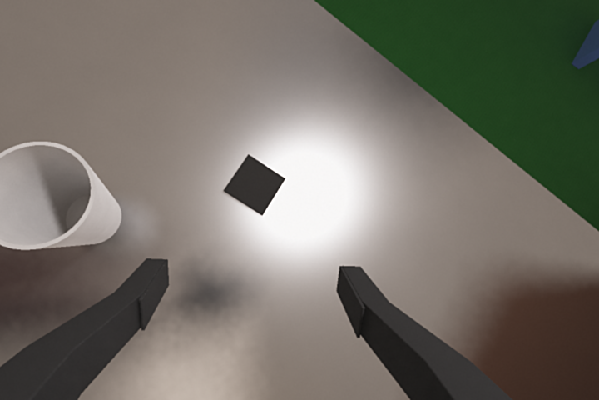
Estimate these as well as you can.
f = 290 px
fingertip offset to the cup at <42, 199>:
20.3 centimeters left; 0.0 centimeters up; 13.7 centimeters forward
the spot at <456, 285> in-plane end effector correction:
25.2 centimeters right; 12.8 centimeters down
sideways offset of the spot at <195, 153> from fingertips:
7.5 centimeters left
